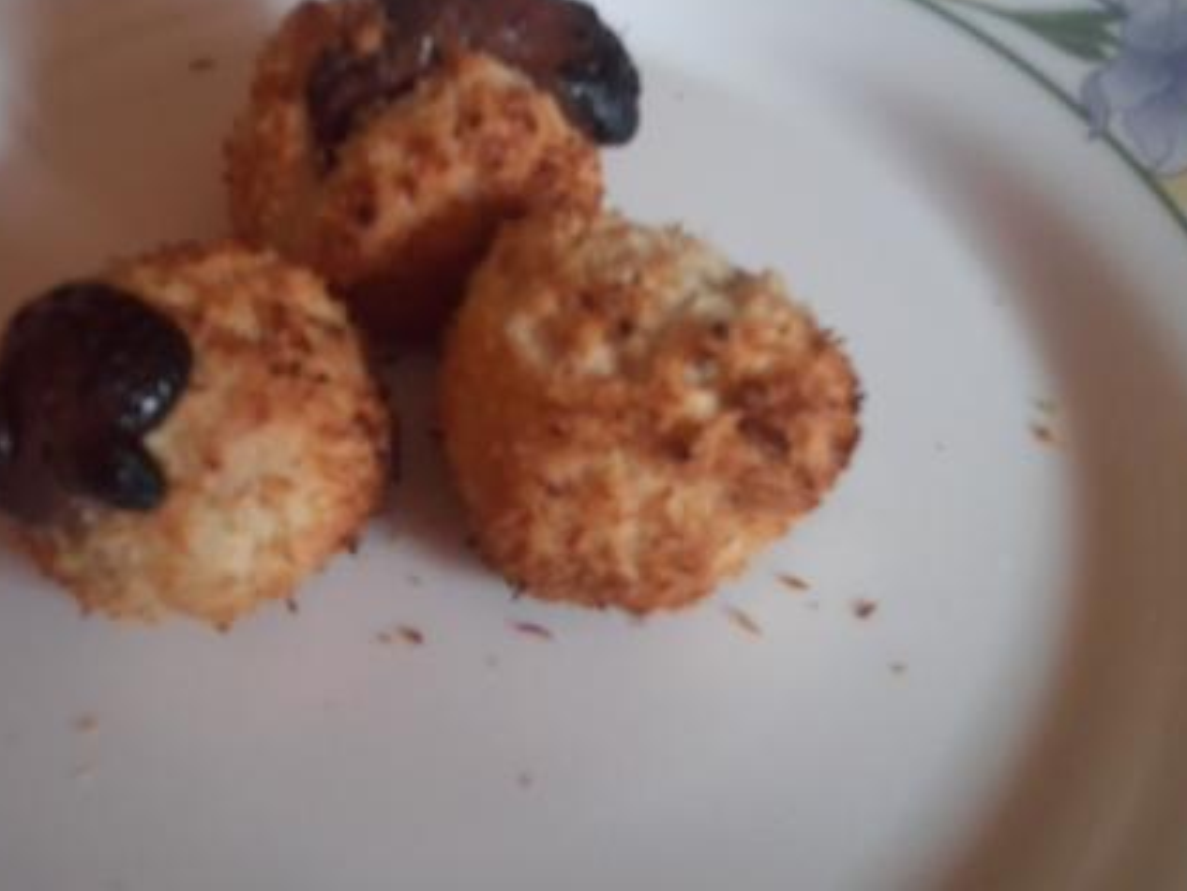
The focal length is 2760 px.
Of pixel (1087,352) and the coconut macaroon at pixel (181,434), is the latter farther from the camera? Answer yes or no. no
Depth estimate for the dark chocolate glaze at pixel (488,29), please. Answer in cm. ~29.2 centimetres
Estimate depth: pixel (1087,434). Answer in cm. ~30.9 centimetres
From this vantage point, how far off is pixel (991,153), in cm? ~32.8 centimetres
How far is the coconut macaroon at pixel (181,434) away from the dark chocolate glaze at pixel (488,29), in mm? ~57 millimetres
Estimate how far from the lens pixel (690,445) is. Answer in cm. ~27.1 centimetres
